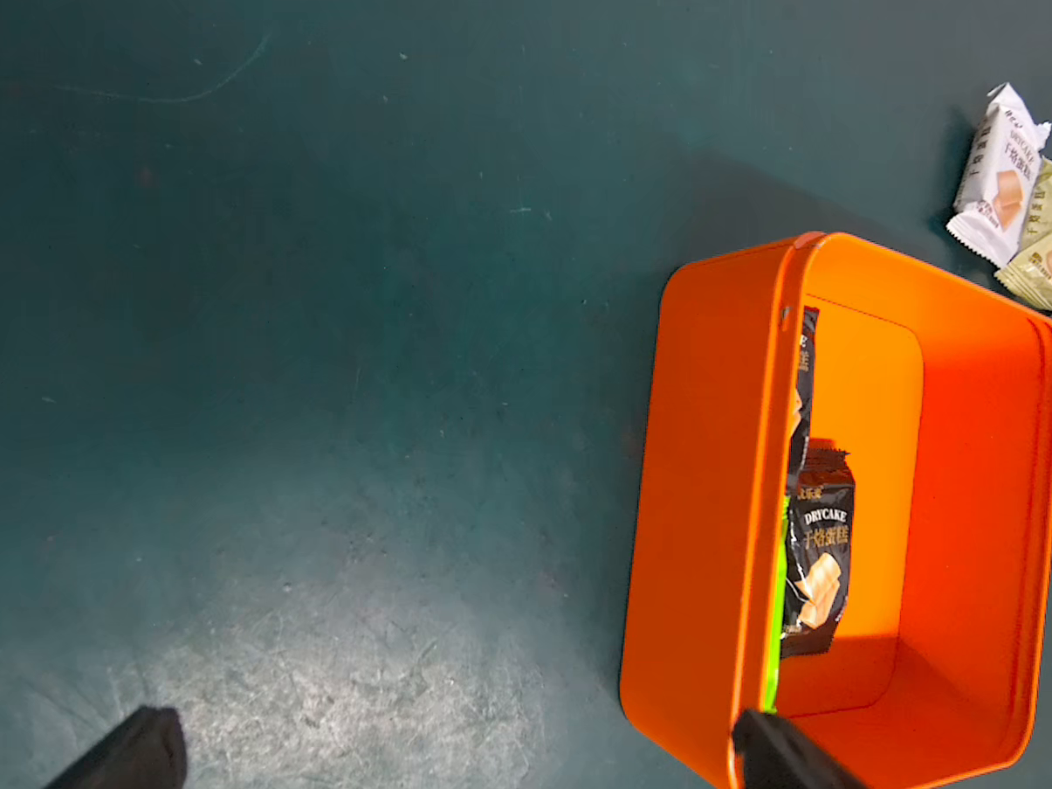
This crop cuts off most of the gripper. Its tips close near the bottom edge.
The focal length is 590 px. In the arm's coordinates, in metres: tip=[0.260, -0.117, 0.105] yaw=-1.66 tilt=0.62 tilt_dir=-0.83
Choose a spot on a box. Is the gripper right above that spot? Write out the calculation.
Box: pixel (700, 470)
Spot straight below the gripper: (329, 590)
Error right in the picture ≈ 0.122 m
Error up in the picture ≈ 0.032 m
Picture right, in the arm's axes = (cos(yaw), sin(yaw)) = (cos(-1.66), sin(-1.66)) = (-0.089, -0.996)
Picture up, in the arm's axes = (-sin(yaw), cos(yaw)) = (0.996, -0.089)
Move = error right × picture right + error up × picture up = 0.122 × (-0.089, -0.996) + 0.032 × (0.996, -0.089) = (0.021, -0.124) m
Target = tip + move = (0.260, -0.117) + (0.021, -0.124) = (0.281, -0.241) m
Distance to move = √(0.021² + (-0.124)²) = 0.126 m
Lined up (within 0.02 m)? 0.126 ≥ 0.02, so no
